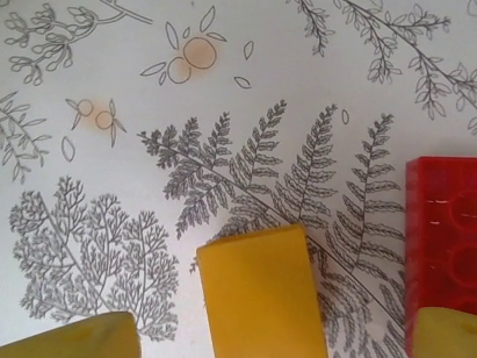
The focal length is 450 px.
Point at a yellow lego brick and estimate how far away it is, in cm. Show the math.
Location: (257, 274)
Edges: (209, 319), (317, 299)
Size in pixels = sqrt((317 - 209)^2 + (319 - 299)^2) = 110 px
Actual size ≈ 3.1 cm
Depth = focal length * actual size / size in pixels = 450 * 3.1 / 110 = 12.7 cm
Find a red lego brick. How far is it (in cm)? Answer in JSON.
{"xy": [465, 217], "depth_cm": 13.4}
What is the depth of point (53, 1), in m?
0.17
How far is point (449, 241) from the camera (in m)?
0.13
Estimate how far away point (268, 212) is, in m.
0.16
